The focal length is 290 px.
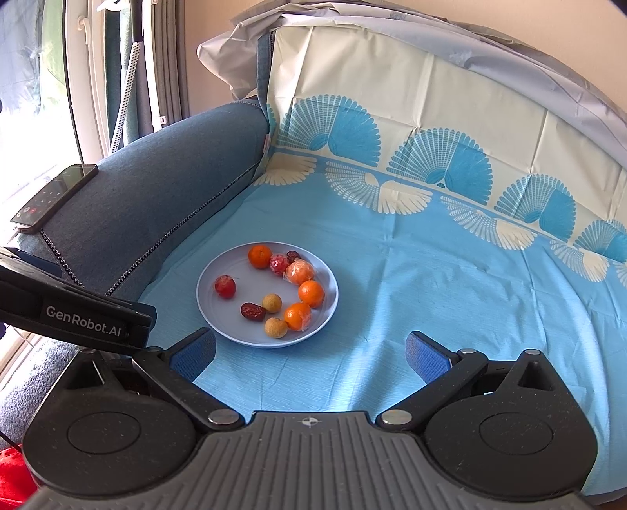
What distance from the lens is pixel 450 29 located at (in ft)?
1.566

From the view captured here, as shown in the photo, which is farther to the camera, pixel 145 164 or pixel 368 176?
pixel 368 176

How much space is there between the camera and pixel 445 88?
0.549m

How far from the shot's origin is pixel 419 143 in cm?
63.4

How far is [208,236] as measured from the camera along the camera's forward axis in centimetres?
50.6

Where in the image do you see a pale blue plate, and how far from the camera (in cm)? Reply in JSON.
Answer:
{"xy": [213, 314], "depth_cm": 38.1}

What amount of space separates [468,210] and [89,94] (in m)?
1.329

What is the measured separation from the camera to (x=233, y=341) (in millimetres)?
358

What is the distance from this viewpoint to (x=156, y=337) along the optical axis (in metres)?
0.342

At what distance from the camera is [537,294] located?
17.82 inches

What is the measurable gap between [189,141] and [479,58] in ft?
2.161

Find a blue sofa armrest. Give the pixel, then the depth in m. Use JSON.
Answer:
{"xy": [164, 188], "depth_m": 0.422}

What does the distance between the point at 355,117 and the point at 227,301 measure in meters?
0.525

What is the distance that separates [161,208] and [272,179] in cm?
33.4

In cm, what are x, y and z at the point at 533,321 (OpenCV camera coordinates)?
(39.3, 10.4, 40.4)

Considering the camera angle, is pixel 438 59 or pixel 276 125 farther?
pixel 276 125

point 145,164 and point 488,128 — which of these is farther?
point 488,128

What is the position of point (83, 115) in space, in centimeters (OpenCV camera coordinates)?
(-86.6, -56.0, 75.3)

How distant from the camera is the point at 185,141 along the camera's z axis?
1.587 ft

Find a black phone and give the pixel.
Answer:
(54,193)
